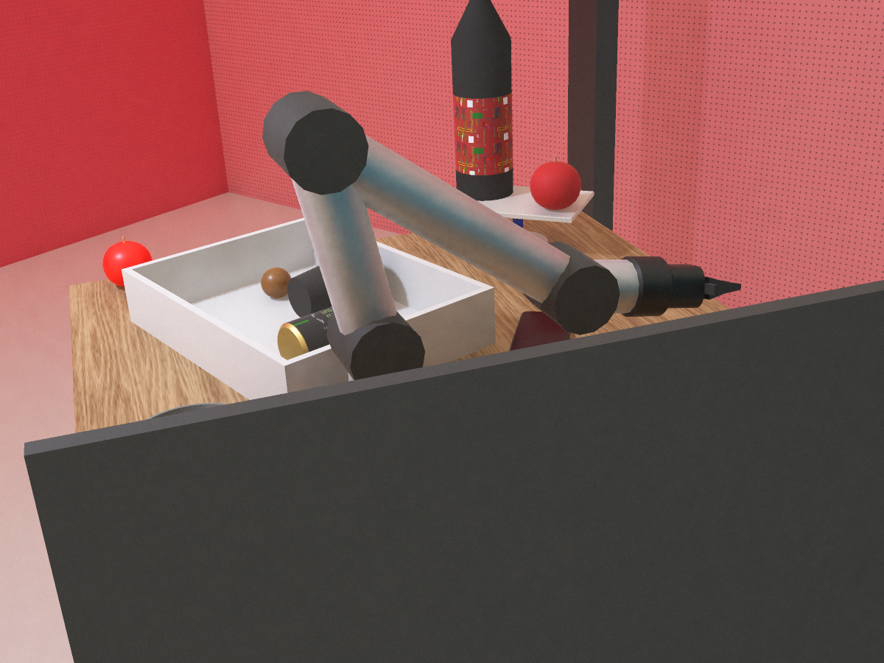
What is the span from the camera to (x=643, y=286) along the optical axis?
1.15 m

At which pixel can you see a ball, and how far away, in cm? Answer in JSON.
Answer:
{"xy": [275, 282], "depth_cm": 144.1}

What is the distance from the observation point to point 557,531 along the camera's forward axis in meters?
0.95

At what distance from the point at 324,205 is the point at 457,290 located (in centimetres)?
37.8

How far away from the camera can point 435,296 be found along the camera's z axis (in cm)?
136.5

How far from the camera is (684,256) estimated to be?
367.6cm

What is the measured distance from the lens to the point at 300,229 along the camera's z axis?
1546 mm

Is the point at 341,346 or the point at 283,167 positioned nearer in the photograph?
the point at 283,167

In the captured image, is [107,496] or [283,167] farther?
[283,167]

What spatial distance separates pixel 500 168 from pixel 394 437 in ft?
2.64

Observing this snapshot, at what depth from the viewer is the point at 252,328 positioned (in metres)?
1.38

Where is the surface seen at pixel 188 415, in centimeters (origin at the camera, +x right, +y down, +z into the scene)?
(-19.5, 6.4, 80.8)

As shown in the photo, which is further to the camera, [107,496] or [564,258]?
[564,258]

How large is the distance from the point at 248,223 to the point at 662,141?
2.01 meters

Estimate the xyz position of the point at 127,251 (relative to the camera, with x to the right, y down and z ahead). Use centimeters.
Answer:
(-44.9, -11.4, 150.3)

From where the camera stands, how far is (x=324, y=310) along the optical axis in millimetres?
1255

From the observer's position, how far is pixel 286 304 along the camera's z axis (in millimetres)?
1445

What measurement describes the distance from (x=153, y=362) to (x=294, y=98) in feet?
1.55
